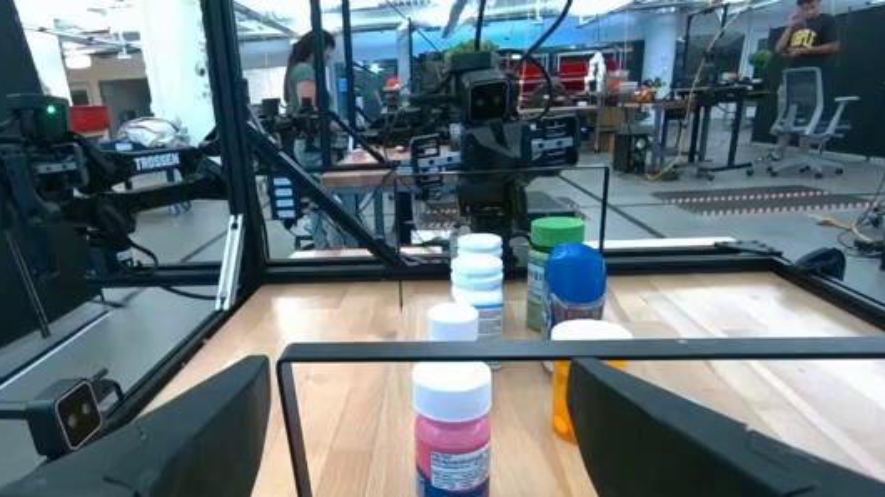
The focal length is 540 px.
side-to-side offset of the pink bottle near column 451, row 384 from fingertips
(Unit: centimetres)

right: 3.0

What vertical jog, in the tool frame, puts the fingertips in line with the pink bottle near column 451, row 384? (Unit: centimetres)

down: 7.3

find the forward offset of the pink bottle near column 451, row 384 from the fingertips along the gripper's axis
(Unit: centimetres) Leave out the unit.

13.2

